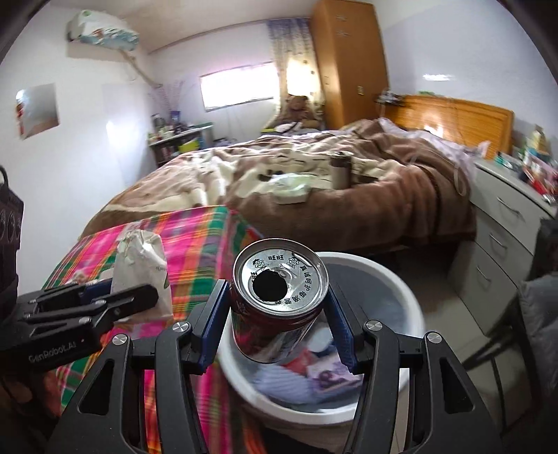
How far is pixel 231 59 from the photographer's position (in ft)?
6.606

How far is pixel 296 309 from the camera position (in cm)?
8.9

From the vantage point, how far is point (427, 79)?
3.223 ft

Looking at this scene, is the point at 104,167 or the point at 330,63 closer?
the point at 104,167

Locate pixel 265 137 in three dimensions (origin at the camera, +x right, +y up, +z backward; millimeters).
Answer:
(-65, 768, -1638)

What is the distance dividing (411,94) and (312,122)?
49.16 inches

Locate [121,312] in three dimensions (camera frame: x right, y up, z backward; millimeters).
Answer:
(-99, -52, -107)

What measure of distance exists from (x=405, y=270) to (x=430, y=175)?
0.469 metres

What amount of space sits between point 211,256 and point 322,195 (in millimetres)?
407

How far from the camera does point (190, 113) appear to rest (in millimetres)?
2357

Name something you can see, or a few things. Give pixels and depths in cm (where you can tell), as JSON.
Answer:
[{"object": "white round plastic bin", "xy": [401, 297], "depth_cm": 23.0}, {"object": "opened red drink can", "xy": [277, 297]}]

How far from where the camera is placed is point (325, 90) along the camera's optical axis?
2.019 m

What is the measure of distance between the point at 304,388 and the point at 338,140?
137.4 cm

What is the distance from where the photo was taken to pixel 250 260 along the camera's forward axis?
107mm

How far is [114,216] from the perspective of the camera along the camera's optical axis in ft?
2.259

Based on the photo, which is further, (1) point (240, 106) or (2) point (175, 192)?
(1) point (240, 106)

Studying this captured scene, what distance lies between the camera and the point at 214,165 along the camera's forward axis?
1022mm
